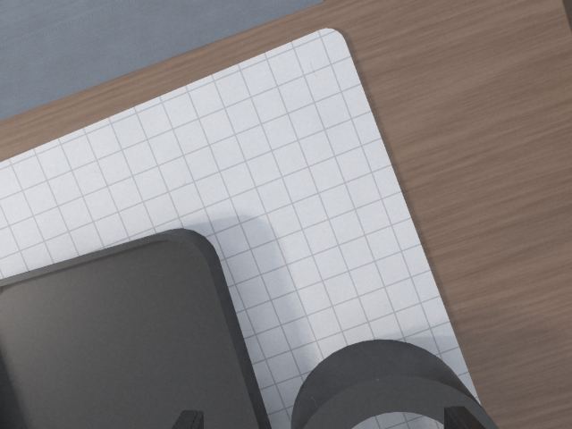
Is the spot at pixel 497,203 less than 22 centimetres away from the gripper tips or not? yes
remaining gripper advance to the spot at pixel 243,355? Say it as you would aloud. ten centimetres
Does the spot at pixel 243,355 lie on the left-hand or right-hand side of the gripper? left
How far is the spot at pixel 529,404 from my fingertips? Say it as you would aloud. eighteen centimetres
